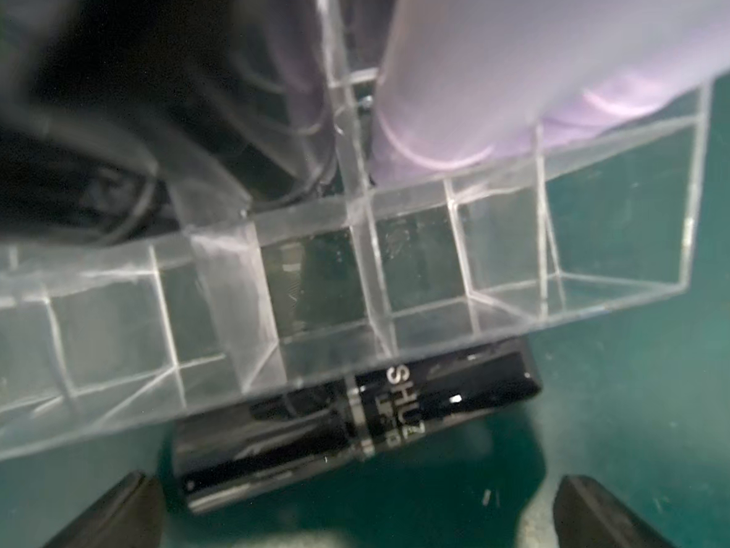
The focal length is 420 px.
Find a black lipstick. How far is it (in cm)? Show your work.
Location: (350, 418)
Endpoints: (172, 474), (531, 353)
Span in the image = √((531 − 172)² + (474 − 353)²) = 379 px
Physical span ≈ 7.7 cm
Distance from the camera = focal length × physical span / span in the image = 420 × 7.7 / 379 = 8.5 cm
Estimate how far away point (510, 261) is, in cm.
10.0
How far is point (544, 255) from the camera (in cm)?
9.9
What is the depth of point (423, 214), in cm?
9.8
